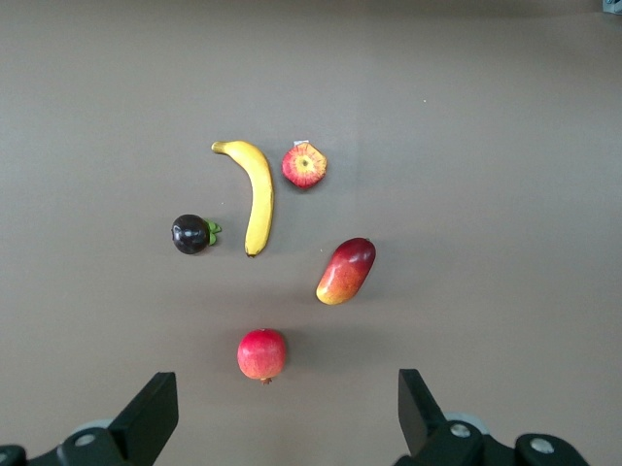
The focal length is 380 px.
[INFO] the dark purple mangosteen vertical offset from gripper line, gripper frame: Up 3.0 centimetres
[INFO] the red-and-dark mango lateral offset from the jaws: Right 6.1 centimetres
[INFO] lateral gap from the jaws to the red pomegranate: Left 7.2 centimetres
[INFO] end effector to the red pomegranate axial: 40.2 centimetres
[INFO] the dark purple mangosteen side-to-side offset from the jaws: Left 17.6 centimetres
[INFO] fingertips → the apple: 43.5 centimetres
